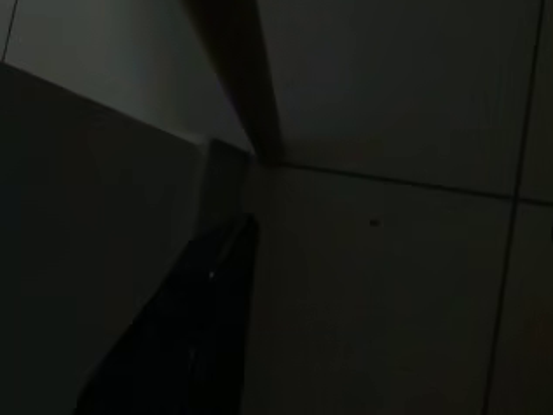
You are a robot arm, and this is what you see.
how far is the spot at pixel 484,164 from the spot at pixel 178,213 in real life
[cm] About 27.5 cm
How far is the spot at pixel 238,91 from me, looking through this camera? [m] About 0.512 m
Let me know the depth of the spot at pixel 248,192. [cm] About 68.7 cm
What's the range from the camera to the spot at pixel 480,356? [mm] About 615 mm
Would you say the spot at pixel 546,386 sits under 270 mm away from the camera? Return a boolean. False
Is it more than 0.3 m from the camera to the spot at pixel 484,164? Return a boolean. True
